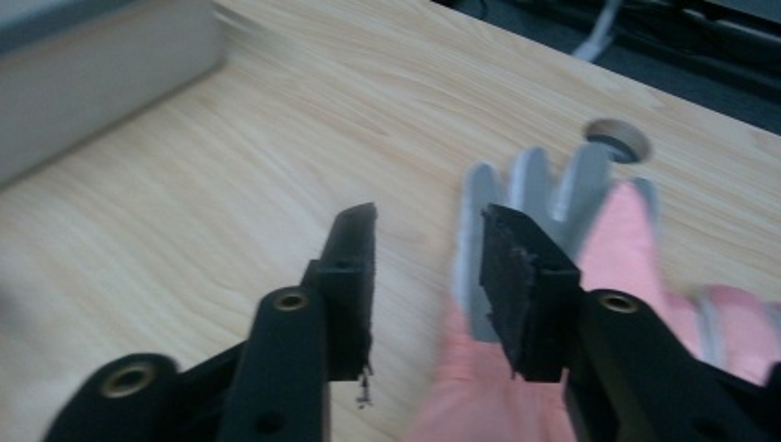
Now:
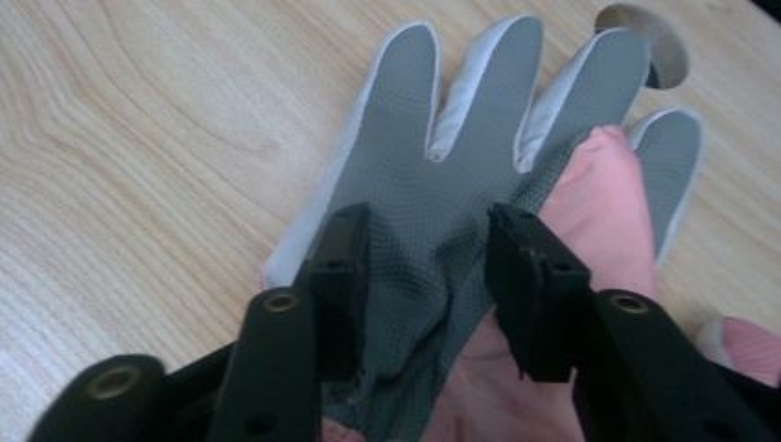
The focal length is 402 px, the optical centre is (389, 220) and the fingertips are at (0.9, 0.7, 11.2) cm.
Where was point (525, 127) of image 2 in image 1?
[550, 199]
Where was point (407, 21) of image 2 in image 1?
[475, 159]
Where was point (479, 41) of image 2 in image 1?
[512, 162]
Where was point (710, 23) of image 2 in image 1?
[659, 118]
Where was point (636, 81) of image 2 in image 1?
[603, 168]
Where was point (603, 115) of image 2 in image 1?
[598, 186]
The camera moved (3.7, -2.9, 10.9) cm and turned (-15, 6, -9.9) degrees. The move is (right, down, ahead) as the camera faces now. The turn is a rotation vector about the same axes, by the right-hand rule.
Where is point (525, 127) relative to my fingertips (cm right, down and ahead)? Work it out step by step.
Match in image 1: (550, 199)
Lens distortion: small
With the camera's turn undone = (550, 199) rotated by (15, -6, 9.9) degrees = (519, 118)
Shift in y = 118 − 127 = -9 px, too small to triangulate
Depth by eye ≈ 12.8 cm
Right of the camera = (x − centre x) × depth ÷ focal length = (525 − 389) × 12.8 ÷ 402 = 4.3 cm
Down from the camera = (y − centre y) × depth ÷ focal length = (127 − 220) × 12.8 ÷ 402 = -3.0 cm
From the fingertips = (right, down, depth) − fingertips = (4.3, -3.0, 12.8) − (0.9, 0.7, 11.2) = (3.4, -3.7, 1.6) cm
If I closed now, would that point be between the fingertips? no
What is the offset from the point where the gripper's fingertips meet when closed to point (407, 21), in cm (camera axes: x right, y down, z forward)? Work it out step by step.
Match in image 1: (475, 159)
Lens distortion: small
With the camera's turn undone = (475, 159) rotated by (15, -6, 9.9) degrees = (455, 60)
Shift in x = 455 − 407 = 48 px
Pixels from centre = 455 − 389 = 66 px
Depth = (focal length × move right − pixels from centre × move ahead) ÷ shift = (402 × 3.7 − 66 × 10.9) ÷ 48 = (1487.4 − 719.4) ÷ 48 = 768 ÷ 48 = 16.0 cm
Right of the camera = (x − centre x) × depth ÷ focal length = (407 − 389) × 16.0 ÷ 402 = 0.7 cm
Down from the camera = (y − centre y) × depth ÷ focal length = (21 − 220) × 16.0 ÷ 402 = -7.9 cm
From the fingertips = (right, down, depth) − fingertips = (0.7, -7.9, 16.0) − (0.9, 0.7, 11.2) = (-0.2, -8.6, 4.8) cm
If I closed now, would that point be between the fingertips? no
